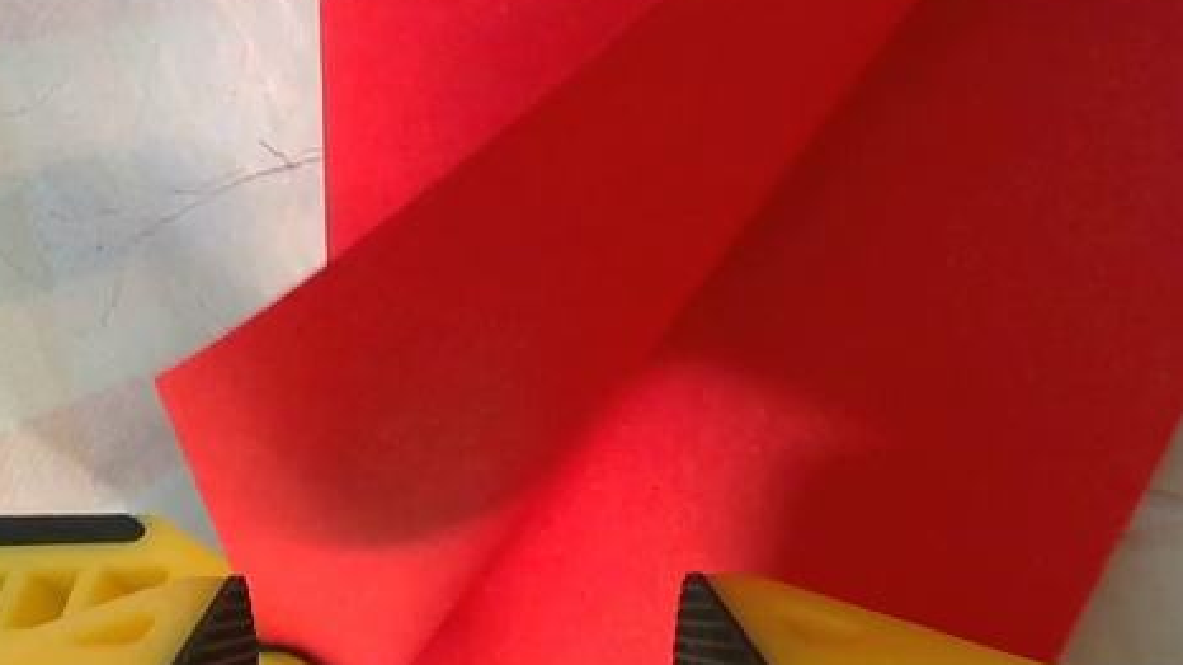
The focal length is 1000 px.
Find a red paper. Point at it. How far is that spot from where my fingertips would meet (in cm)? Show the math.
Where the fingertips would meet: pixel (463, 626), depth ≈ 9.3 cm
Red paper: pixel (920, 392), depth ≈ 8.1 cm
Ahead = object depth − fingertip depth = 8.1 − 9.3 = -1.2 cm
Right of the fingertips ≈ 3.7 cm
Down from the fingertips ≈ -2.3 cm
Straight-line distance = √(ahead² + right² + down²) = √((-1.2)² + 3.7² + (-2.3)²) = 4.5 cm
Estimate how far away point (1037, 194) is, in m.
0.071
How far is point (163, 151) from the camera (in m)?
0.167
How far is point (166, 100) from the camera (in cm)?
16.1
